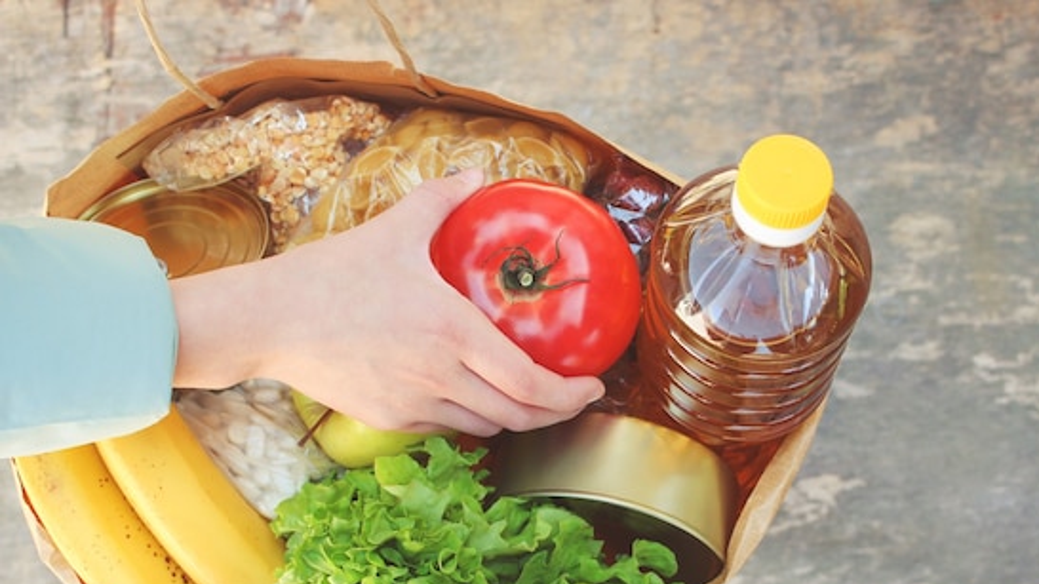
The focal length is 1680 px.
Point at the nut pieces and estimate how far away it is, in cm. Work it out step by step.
Location: (273, 153)
Edges: (149, 174), (387, 126)
Size in the image = sqrt((387 - 149)**2 + (174 - 126)**2) = 243 px
Real size ~ 10.5 cm
Depth = focal length * real size / size in the image = 1680 * 10.5 / 243 = 72.6 cm
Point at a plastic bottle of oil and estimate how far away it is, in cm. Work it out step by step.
Location: (750, 303)
Edges: (712, 447), (792, 136)
Size in the image = sqrt((792 - 712)**2 + (447 - 136)**2) = 321 px
Real size ~ 12.8 cm
Depth = focal length * real size / size in the image = 1680 * 12.8 / 321 = 67.0 cm
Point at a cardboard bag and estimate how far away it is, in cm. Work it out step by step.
Location: (383, 94)
Edges: (137, 122), (771, 516)
Size in the image = sqrt((771 - 137)**2 + (516 - 122)**2) = 746 px
Real size ~ 31.7 cm
Depth = focal length * real size / size in the image = 1680 * 31.7 / 746 = 71.4 cm
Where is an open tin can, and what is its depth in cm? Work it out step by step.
Location: (628, 486)
Edges: (501, 438), (731, 524)
Size in the image = sqrt((731 - 501)**2 + (524 - 438)**2) = 246 px
Real size ~ 10.0 cm
Depth = focal length * real size / size in the image = 1680 * 10.0 / 246 = 68.3 cm
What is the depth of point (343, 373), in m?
0.63
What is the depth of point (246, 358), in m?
0.62
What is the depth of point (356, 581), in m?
0.64
